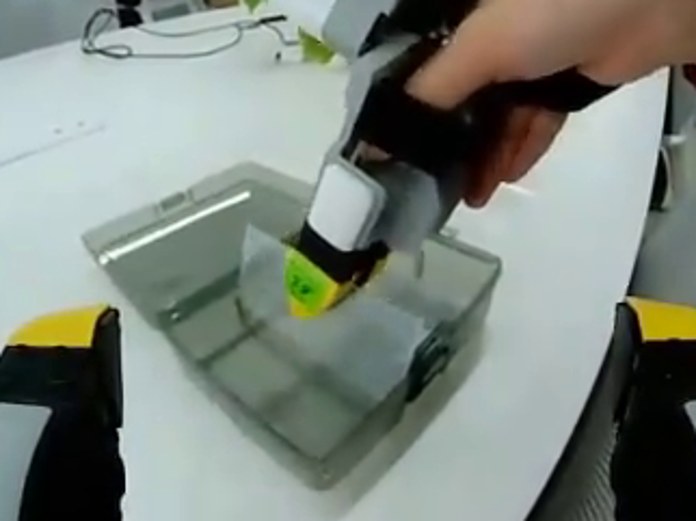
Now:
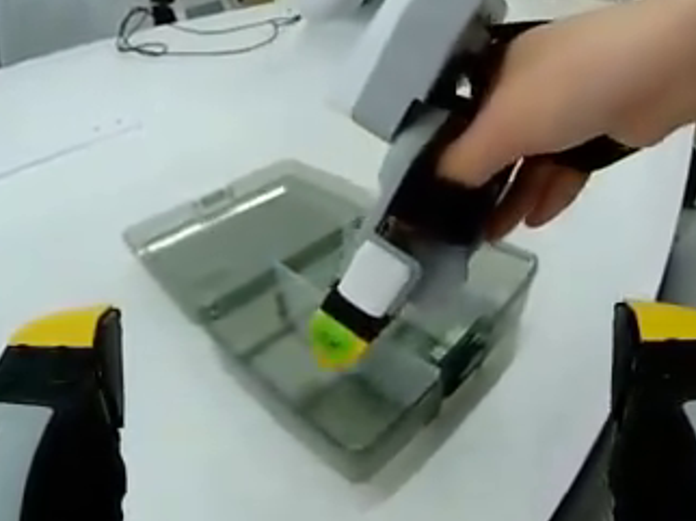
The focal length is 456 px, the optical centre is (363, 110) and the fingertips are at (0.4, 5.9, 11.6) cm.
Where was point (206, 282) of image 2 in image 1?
[167, 285]
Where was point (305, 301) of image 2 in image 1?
[266, 303]
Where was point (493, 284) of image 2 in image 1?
[455, 288]
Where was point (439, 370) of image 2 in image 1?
[404, 371]
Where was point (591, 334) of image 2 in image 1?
[556, 340]
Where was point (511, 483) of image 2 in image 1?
[479, 490]
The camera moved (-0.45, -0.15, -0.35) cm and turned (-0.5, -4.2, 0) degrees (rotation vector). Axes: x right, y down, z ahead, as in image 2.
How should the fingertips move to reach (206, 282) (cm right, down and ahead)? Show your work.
Match in image 1: (167, 285)
Lens distortion: too large to triangulate
Depth ≈ 25.0 cm
Right of the camera ≈ -9.5 cm
Down from the camera ≈ 10.4 cm
Offset = (right, down, depth) − fingertips = (-9.5, 10.4, 25.0) − (0.4, 5.9, 11.6) = (-9.9, 4.5, 13.4) cm
Would closing now pinch that exact spot? no
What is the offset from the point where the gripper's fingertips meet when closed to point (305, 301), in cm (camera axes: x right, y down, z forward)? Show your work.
Match in image 1: (266, 303)
Lens distortion: too large to triangulate
Depth ≈ 22.8 cm
Right of the camera ≈ -3.1 cm
Down from the camera ≈ 10.3 cm
Offset = (right, down, depth) − fingertips = (-3.1, 10.3, 22.8) − (0.4, 5.9, 11.6) = (-3.5, 4.4, 11.2) cm
Would closing now pinch that exact spot? no
